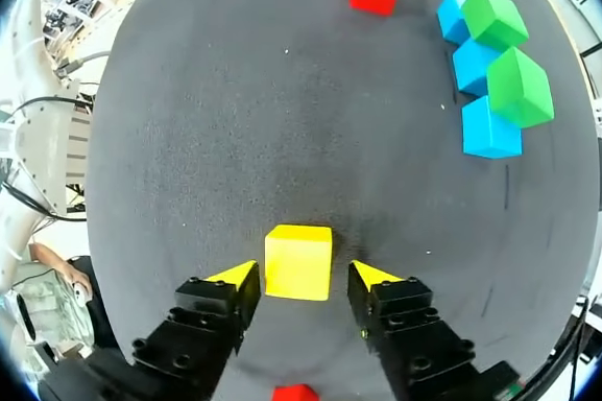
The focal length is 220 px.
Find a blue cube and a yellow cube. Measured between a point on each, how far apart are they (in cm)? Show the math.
Blue cube: at (490, 137), depth: about 8.4 cm
Yellow cube: at (298, 250), depth: about 9.1 cm
Offset in the image plane: about 11.1 cm
Depth offset = 9.1 - 8.4 = 0.7 cm
Straight-line distance = sqrt(offset in the image plane^2 + depth offset^2) = sqrt(11.1^2 + 0.7^2) = 11.1 cm
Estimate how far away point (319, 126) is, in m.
0.119
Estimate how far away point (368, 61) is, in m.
0.116
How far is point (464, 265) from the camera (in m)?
0.113
